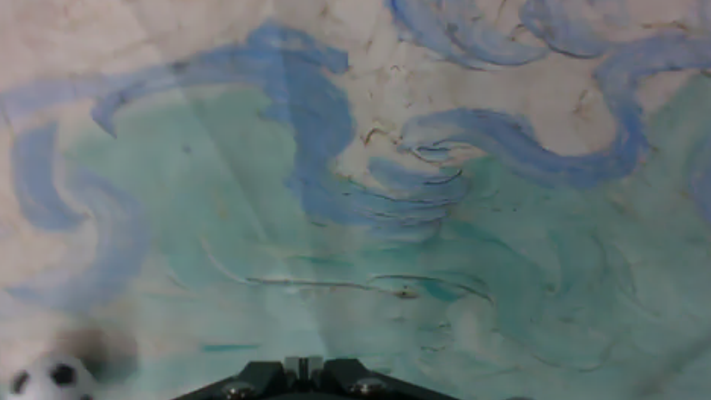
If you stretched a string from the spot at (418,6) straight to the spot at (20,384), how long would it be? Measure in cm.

Approximately 23.4 cm.

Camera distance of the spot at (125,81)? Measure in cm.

Approximately 28.7 cm.

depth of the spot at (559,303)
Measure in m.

Approximately 0.324 m.

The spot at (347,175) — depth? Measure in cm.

Approximately 30.4 cm.

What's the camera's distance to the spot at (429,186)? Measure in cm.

Approximately 30.8 cm.

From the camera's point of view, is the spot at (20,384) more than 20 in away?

No.

